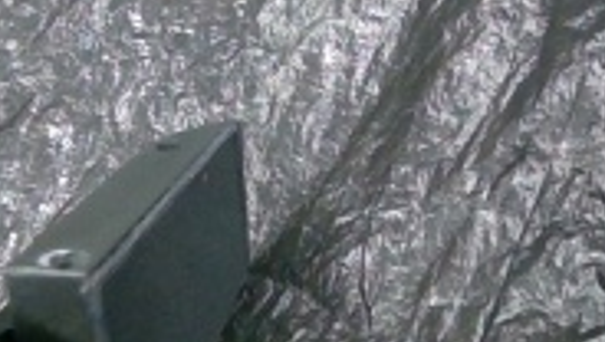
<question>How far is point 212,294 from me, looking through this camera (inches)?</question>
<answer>I'd estimate 3.4 inches.</answer>
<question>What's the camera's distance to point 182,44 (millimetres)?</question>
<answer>Around 128 millimetres.</answer>
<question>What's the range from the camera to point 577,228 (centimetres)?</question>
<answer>Point 577,228 sits about 10.3 centimetres away.</answer>
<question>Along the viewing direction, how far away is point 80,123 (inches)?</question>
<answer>Close to 5.0 inches.</answer>
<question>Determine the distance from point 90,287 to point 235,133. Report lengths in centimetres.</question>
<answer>Roughly 3.1 centimetres in a straight line.</answer>
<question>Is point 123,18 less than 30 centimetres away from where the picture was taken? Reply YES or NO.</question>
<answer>YES.</answer>
